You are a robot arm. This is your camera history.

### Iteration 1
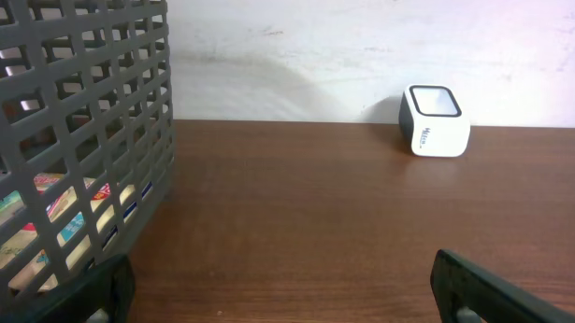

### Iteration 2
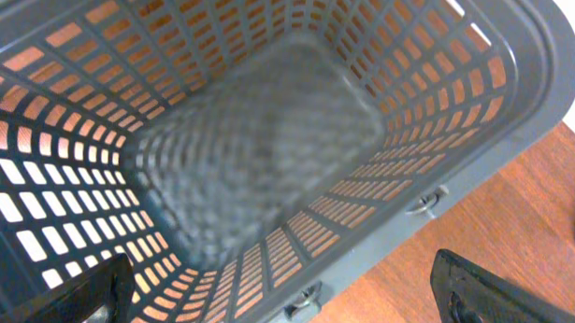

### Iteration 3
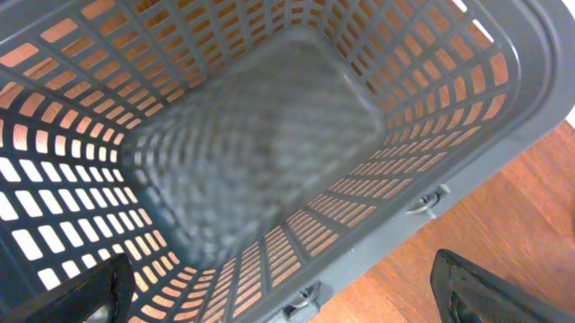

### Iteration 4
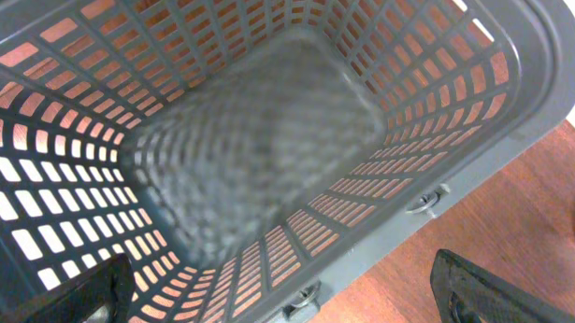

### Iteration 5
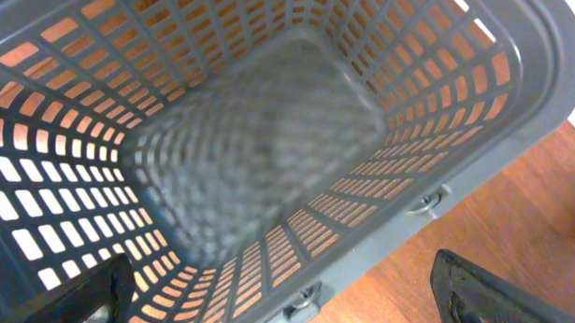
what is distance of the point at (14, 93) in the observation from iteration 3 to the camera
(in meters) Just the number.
0.267
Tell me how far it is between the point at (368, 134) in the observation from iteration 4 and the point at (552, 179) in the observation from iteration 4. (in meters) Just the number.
0.325
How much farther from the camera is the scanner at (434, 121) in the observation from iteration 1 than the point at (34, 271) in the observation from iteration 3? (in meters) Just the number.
0.270
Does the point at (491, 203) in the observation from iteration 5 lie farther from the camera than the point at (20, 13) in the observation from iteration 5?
Yes.
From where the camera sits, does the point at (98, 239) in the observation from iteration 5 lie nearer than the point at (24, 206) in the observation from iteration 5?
No.
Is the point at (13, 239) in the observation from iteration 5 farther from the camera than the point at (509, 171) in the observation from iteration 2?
No.
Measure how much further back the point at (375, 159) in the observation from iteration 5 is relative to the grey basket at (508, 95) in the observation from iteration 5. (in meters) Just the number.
0.177
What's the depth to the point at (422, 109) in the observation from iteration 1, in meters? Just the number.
0.510
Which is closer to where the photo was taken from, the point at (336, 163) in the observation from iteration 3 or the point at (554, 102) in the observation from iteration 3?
point at (554, 102) in the observation from iteration 3
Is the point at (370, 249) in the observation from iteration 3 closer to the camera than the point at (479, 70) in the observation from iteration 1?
Yes.
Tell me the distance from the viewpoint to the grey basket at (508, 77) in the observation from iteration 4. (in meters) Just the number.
0.244
